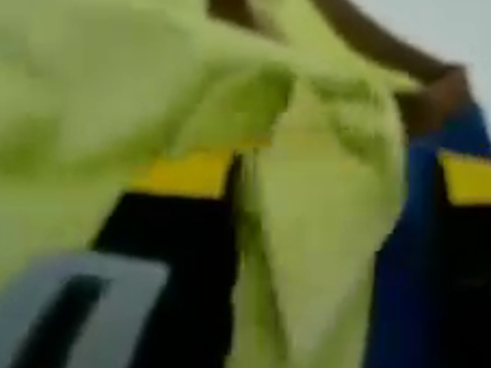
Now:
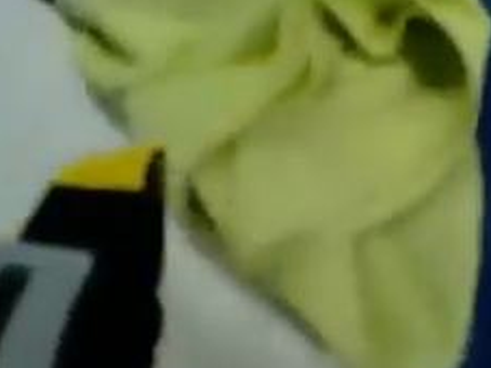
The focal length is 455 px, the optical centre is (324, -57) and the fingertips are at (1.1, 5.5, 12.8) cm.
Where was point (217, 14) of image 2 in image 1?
[85, 96]
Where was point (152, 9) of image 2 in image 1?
[9, 62]
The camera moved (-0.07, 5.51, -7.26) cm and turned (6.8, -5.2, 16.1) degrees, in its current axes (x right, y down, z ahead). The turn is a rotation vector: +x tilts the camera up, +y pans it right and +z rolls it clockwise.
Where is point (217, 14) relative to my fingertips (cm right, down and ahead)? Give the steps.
Same point in image 1: (85, 96)
Lens distortion: too large to triangulate
Depth ~ 20.9 cm
Right of the camera ~ -5.1 cm
Down from the camera ~ 3.3 cm
Offset = (right, down, depth) - fingertips = (-5.1, 3.3, 20.9) - (1.1, 5.5, 12.8) = (-6.2, -2.2, 8.1) cm
Would the fingertips close on that exact spot? no
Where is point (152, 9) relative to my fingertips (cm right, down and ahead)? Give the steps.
Same point in image 1: (9, 62)
Lens distortion: too large to triangulate
Depth ~ 20.9 cm
Right of the camera ~ -8.4 cm
Down from the camera ~ 3.2 cm
Offset = (right, down, depth) - fingertips = (-8.4, 3.2, 20.9) - (1.1, 5.5, 12.8) = (-9.5, -2.3, 8.1) cm
Would the fingertips close on that exact spot? no
